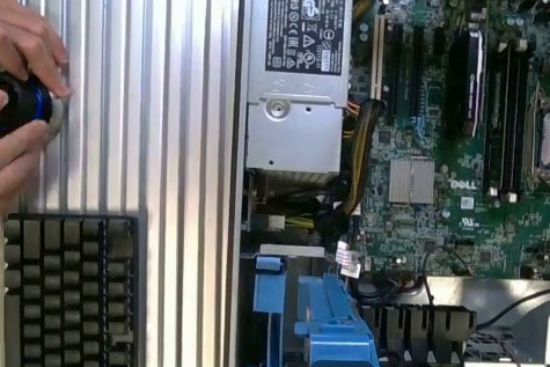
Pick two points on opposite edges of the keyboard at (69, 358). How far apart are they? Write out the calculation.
Actual size ≈ 11.2 cm
Edge pixels: (15, 358), (134, 358)
Apparent size = 134 - 15 = 119 px
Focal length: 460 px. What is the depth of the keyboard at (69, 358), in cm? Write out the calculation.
Depth = focal length * actual size / apparent size = 460 * 11.2 / 119 = 43.3 cm
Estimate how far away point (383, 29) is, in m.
0.435
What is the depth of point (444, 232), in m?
0.461
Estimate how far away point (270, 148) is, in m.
0.304
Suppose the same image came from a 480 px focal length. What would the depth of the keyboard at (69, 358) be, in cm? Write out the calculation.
Depth = focal length * actual size / apparent size = 480 * 11.2 / 119 = 45.2 cm
